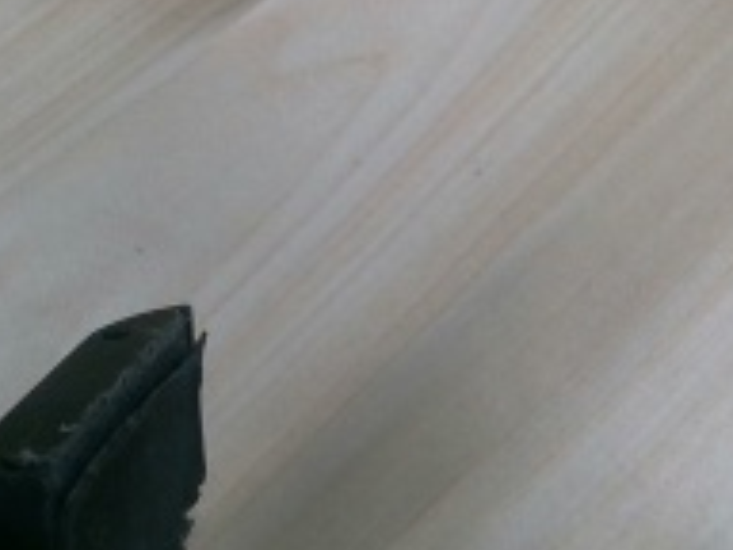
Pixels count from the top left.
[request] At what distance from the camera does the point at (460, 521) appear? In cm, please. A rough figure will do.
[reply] Roughly 16 centimetres from the viewpoint.
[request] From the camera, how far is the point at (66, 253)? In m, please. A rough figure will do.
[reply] Maybe 0.17 metres.
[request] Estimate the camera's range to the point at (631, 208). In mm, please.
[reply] Estimated at 174 millimetres.
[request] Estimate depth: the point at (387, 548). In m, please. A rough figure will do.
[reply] Roughly 0.16 metres.
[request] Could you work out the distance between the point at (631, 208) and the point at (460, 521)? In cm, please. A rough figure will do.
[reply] I get 7 centimetres.
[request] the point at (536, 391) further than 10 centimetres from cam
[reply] Yes
